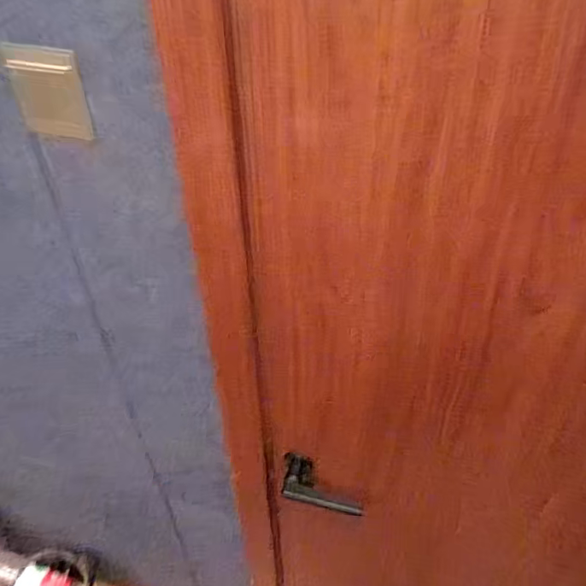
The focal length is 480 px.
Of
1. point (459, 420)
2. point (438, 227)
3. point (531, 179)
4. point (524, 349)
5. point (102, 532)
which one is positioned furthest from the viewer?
point (102, 532)

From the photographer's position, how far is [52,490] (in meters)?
1.322

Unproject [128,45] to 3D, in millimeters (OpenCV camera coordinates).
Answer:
(-148, -224, 463)

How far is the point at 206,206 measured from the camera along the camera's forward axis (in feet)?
1.732

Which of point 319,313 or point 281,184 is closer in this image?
point 281,184

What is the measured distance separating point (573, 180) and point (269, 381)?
46.4 centimetres

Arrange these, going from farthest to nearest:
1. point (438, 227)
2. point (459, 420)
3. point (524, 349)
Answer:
point (459, 420) > point (524, 349) > point (438, 227)

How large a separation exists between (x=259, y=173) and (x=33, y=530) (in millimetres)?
1304

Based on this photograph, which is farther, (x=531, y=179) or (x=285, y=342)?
(x=285, y=342)

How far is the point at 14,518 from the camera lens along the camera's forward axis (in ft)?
4.352

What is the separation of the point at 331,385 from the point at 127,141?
39.1 cm

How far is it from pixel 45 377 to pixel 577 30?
1.242m

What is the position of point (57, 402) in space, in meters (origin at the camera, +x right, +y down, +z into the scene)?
(-0.590, 0.281, 1.249)

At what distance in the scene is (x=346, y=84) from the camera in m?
0.426

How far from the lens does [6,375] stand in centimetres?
118.6

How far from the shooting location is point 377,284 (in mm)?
540

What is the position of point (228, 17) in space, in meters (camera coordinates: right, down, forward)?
(-0.052, -0.231, 0.422)

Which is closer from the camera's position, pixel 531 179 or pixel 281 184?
pixel 531 179

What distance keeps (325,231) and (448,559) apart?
104.6cm

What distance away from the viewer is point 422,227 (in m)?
0.478

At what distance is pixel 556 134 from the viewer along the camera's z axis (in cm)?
38.9

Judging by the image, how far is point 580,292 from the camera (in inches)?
18.40

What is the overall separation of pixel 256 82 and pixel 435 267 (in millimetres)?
251
